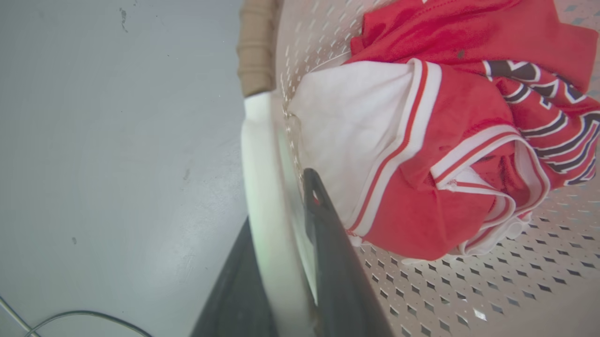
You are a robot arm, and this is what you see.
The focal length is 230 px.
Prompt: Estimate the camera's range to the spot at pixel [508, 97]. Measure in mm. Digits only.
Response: 193

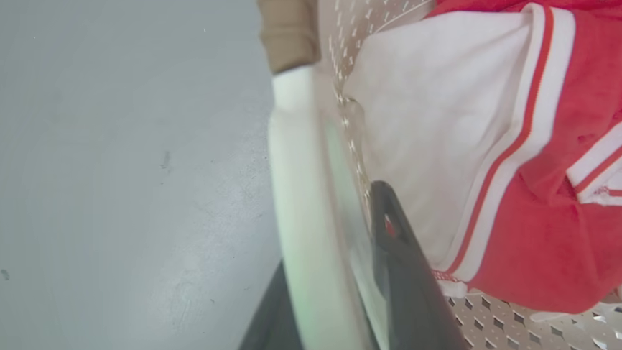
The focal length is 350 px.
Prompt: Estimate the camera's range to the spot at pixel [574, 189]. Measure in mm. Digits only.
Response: 163

